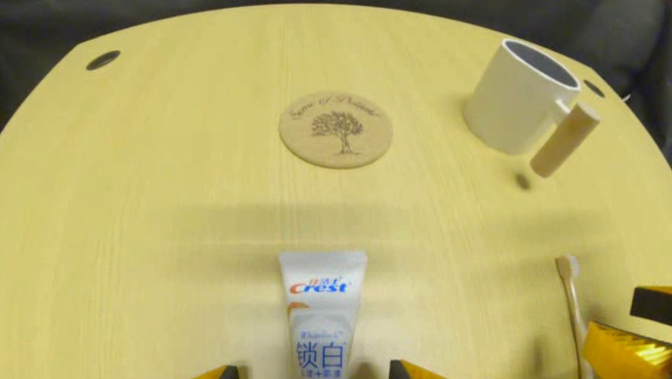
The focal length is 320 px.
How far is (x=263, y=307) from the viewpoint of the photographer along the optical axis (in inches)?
6.86

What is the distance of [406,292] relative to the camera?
18.9 cm

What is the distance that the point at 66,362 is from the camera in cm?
12.4

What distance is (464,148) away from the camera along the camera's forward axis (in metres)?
0.276

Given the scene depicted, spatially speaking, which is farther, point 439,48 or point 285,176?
point 439,48

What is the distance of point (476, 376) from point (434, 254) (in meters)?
0.103

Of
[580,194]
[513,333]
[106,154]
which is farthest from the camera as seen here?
[580,194]

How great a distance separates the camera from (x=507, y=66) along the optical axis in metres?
0.221

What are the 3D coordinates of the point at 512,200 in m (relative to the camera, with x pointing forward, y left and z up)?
(0.247, -0.157, -0.004)

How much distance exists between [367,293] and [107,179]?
238mm

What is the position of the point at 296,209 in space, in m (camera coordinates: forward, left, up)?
(0.217, 0.028, -0.016)

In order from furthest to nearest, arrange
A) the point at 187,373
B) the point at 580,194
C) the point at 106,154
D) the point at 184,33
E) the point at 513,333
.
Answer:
the point at 184,33
the point at 580,194
the point at 106,154
the point at 513,333
the point at 187,373

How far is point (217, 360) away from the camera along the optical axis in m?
0.150

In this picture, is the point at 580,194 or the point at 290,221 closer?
the point at 290,221

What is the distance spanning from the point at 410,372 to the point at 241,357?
101mm

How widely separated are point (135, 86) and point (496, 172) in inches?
15.89

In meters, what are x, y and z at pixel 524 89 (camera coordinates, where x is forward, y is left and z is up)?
(0.217, -0.159, 0.104)

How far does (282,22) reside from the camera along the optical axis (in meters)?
0.417

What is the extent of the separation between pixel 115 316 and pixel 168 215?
0.092m

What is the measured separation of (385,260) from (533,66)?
0.894 feet

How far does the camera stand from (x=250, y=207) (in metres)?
0.215

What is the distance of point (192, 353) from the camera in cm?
15.0

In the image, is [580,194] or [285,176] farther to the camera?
[580,194]
